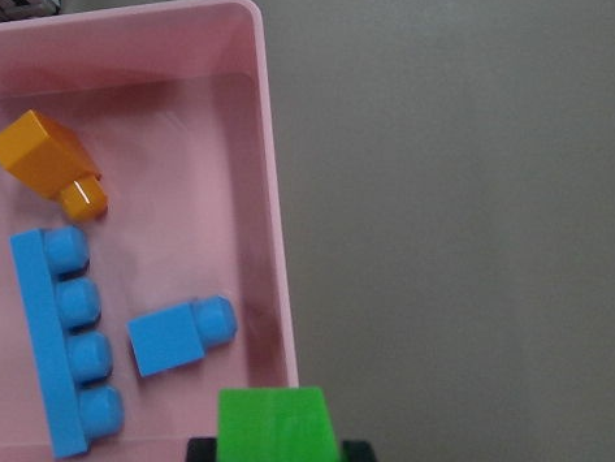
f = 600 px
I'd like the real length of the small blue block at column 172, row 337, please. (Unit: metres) Approx. 0.059 metres.
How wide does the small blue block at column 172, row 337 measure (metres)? Approx. 0.031 metres.
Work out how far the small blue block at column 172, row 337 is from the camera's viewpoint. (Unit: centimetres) Approx. 33.8 centimetres.
